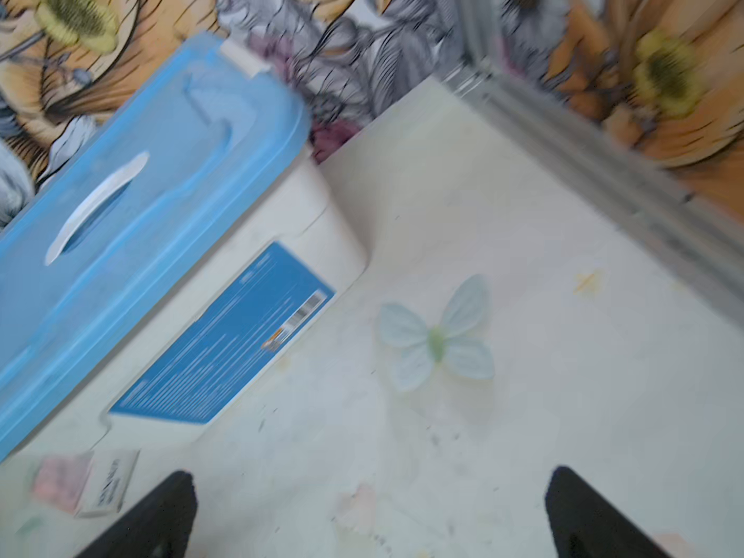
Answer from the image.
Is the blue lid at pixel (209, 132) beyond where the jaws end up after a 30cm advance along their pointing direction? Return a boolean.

False

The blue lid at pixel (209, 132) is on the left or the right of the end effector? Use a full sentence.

With respect to the fingers, the blue lid at pixel (209, 132) is located on the left.

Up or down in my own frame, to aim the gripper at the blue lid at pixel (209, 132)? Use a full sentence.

In the tool frame, the vertical direction toward the blue lid at pixel (209, 132) is up.

